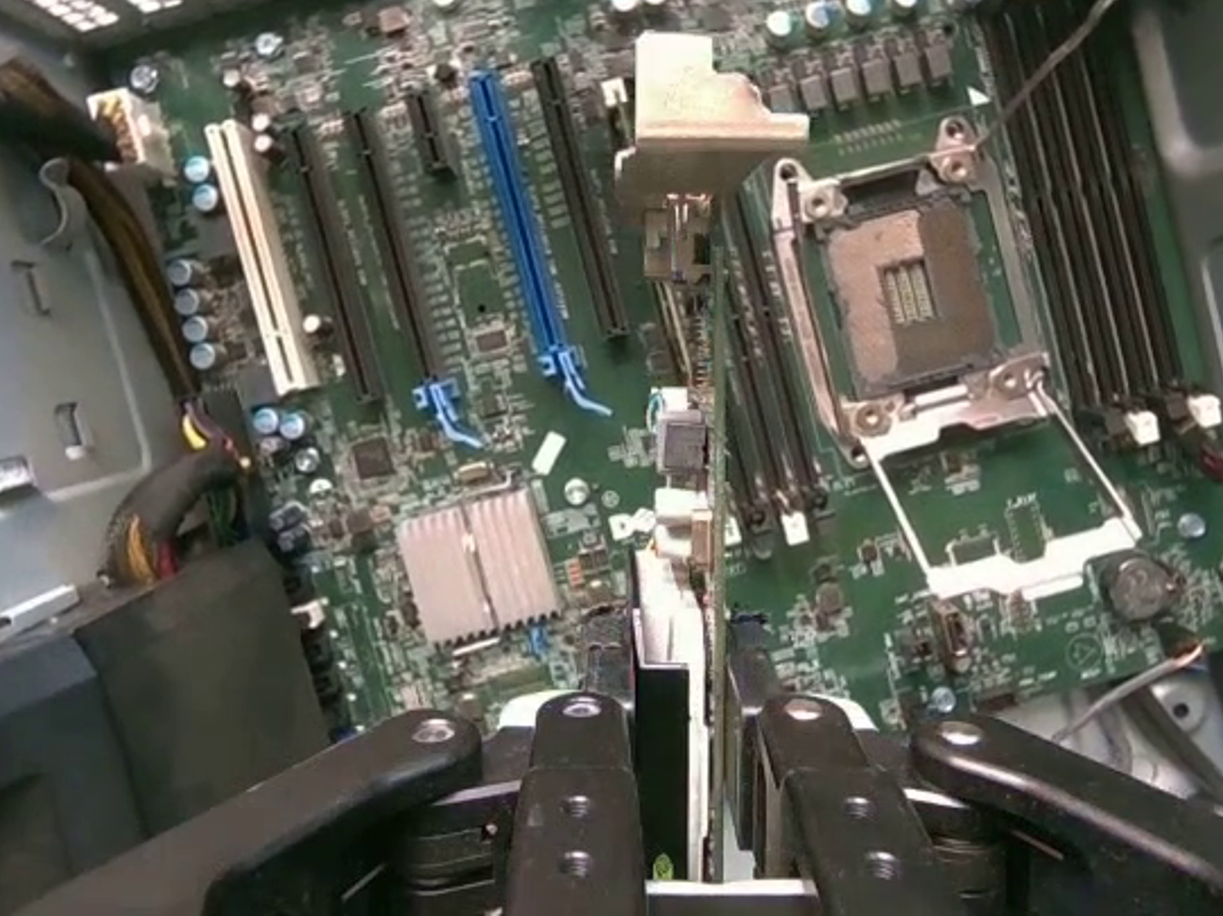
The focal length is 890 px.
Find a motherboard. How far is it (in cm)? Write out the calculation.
Position in the image: (955, 367)
Endpoints: (250, 412), (1161, 198)
Apparent size = √((1161 - 250)² + (412 - 198)²) = 936 px
Real size ≈ 30.6 cm
Distance = focal length · real size / apparent size = 890 · 30.6 / 936 = 29.1 cm
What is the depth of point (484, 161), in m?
0.286
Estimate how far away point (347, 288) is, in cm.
28.0
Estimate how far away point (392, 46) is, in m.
0.285
